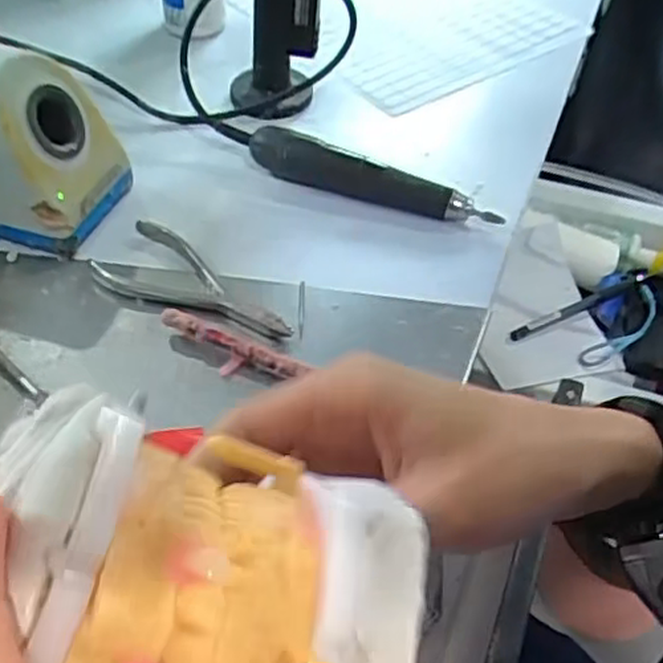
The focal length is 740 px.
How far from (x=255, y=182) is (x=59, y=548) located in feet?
1.419

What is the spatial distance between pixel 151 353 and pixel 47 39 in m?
0.531

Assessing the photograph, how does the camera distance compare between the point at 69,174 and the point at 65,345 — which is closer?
the point at 65,345

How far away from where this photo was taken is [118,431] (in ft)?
0.432

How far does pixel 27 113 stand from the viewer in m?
0.432

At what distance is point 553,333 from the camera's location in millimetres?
637

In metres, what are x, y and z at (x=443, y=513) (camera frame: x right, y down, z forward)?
(0.034, 0.056, 0.226)

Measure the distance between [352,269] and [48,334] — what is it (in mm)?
183

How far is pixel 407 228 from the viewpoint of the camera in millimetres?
494

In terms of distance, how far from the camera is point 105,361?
0.394 m

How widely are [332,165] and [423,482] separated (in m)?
0.324

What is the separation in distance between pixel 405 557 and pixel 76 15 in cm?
74.5

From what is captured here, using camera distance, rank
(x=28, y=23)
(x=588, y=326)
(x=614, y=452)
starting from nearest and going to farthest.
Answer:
(x=614, y=452) → (x=588, y=326) → (x=28, y=23)

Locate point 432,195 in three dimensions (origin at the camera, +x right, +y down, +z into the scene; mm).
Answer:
(62, -83, 501)

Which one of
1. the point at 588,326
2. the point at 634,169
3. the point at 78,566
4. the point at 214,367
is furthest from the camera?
the point at 634,169

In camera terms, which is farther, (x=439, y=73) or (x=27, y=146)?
(x=439, y=73)

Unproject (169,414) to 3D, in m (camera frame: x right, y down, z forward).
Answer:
(-0.086, 0.044, 0.382)

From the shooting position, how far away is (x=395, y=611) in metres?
0.134

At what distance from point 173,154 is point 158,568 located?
0.466 meters

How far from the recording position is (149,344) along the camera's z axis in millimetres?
404

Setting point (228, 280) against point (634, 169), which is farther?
point (634, 169)

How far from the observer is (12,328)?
41.3cm

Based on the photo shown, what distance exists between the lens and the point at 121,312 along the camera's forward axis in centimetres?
42.7
